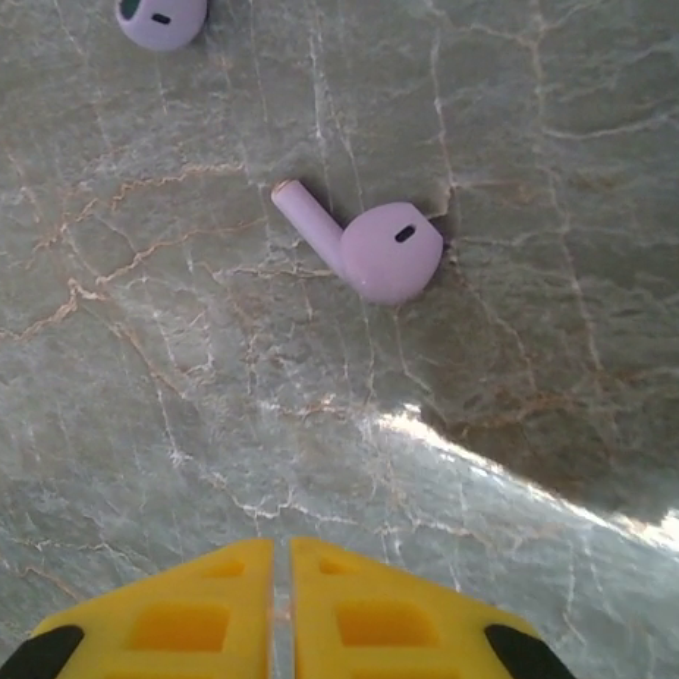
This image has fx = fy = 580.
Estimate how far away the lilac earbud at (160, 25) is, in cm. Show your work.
Real size ~ 1.4 cm
Opposite edges: (120, 25), (201, 25)
Size in pixels = 201 - 120 = 81 px
Depth = focal length * real size / size in pixels = 580 * 1.4 / 81 = 10.0 cm
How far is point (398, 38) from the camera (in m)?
0.088
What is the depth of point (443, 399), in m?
0.104
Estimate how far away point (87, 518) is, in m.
0.195
